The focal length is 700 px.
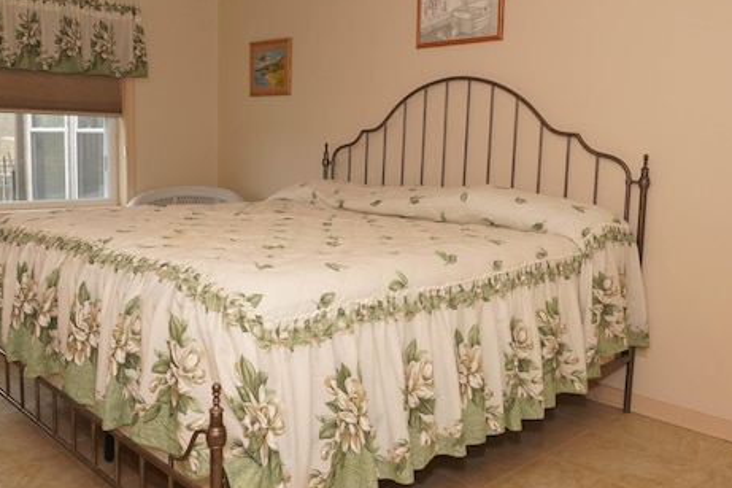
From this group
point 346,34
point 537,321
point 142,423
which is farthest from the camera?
point 346,34

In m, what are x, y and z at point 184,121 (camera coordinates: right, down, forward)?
(-1.26, -0.85, 4.78)

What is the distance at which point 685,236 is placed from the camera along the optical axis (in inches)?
111

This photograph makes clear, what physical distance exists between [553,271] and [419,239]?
488 millimetres

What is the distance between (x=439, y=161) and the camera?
358 centimetres

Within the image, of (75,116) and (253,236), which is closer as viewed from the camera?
(253,236)

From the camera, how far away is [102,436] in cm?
255

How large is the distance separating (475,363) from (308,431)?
2.19ft

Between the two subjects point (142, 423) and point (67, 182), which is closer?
point (142, 423)

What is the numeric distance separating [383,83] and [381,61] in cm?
12

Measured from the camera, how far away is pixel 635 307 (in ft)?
9.51

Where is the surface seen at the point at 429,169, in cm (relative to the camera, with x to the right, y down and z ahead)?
(33, -39, 363)

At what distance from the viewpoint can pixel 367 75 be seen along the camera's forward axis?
3.92 meters

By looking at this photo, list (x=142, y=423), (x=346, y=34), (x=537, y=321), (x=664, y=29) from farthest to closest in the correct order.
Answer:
1. (x=346, y=34)
2. (x=664, y=29)
3. (x=537, y=321)
4. (x=142, y=423)

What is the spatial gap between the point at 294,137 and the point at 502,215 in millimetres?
2005

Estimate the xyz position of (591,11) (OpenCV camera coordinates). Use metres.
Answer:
(0.96, -0.99, 2.96)

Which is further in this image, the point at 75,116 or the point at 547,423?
the point at 75,116

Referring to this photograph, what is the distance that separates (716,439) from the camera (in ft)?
9.05

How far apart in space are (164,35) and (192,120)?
594 mm

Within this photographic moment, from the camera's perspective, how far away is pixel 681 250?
2.83 m

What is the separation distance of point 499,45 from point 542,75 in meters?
0.28

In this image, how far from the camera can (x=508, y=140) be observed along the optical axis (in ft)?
10.8

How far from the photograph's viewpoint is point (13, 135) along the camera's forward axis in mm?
4155
